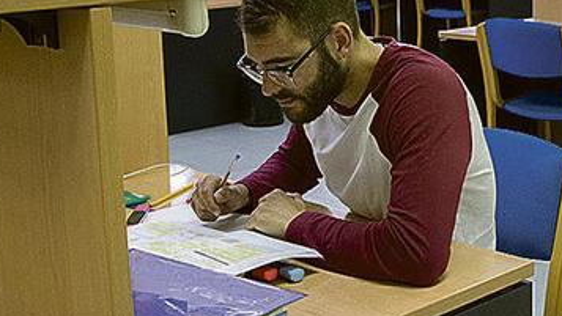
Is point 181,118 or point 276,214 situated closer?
point 276,214

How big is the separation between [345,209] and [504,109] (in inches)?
92.9

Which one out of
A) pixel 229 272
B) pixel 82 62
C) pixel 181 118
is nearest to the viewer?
pixel 82 62

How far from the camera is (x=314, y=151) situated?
5.91 feet

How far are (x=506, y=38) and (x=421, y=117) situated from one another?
2487 millimetres

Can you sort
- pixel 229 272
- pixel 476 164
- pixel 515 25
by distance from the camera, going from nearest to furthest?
pixel 229 272
pixel 476 164
pixel 515 25

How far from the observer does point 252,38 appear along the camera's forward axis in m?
1.53

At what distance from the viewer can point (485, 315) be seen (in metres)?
1.35

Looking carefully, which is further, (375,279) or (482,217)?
(482,217)

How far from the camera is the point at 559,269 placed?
163cm

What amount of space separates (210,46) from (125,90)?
12.4 feet

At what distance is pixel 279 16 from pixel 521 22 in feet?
8.19

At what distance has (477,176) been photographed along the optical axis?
1.73 m

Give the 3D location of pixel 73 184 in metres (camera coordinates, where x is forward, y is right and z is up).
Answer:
(0.99, -0.18, -0.02)

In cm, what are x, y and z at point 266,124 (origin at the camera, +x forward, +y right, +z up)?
(594, -7, 18)

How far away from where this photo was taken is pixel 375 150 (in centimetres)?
164

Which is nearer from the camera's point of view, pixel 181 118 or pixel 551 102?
pixel 551 102

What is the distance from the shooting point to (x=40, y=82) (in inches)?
39.7

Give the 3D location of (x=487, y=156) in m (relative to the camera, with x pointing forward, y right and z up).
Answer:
(1.73, 0.33, 0.00)

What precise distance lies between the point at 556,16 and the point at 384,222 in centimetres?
328

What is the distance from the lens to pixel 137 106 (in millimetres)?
2184

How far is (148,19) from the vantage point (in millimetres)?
1036

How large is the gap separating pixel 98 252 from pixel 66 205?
0.06m
